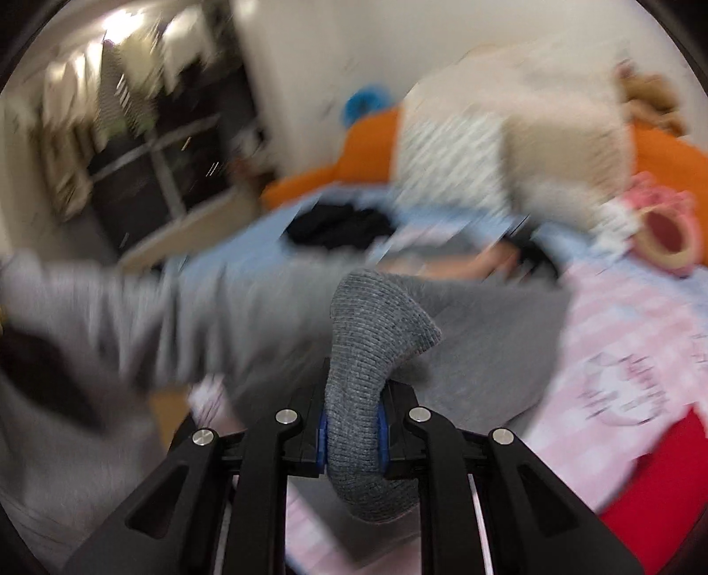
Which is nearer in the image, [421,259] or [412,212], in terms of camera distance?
[421,259]

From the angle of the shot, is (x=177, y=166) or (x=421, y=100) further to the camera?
(x=177, y=166)

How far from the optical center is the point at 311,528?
215 mm

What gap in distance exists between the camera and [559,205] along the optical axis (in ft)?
1.918

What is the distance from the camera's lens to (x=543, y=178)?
1.938 feet

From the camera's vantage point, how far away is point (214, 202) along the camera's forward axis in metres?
2.559

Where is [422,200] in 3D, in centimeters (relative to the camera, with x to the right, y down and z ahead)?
(23.7, -33.1, 87.7)

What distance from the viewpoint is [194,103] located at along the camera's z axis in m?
1.833

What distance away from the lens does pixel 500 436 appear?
0.069 meters

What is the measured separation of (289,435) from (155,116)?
3105mm

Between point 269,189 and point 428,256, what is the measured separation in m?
1.001

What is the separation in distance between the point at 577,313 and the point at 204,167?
315.3 centimetres

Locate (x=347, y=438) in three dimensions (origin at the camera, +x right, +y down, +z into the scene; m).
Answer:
(-0.002, 0.048, 0.084)

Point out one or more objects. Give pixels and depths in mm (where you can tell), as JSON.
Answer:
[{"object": "black garment", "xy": [341, 226], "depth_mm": 809}, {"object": "red garment", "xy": [664, 478]}, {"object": "ribbed grey cuff", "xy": [376, 327], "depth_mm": 102}]

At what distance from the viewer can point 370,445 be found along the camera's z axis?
84 millimetres

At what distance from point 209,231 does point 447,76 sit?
2.614 metres

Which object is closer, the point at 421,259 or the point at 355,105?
the point at 421,259

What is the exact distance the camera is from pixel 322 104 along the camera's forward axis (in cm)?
146.8
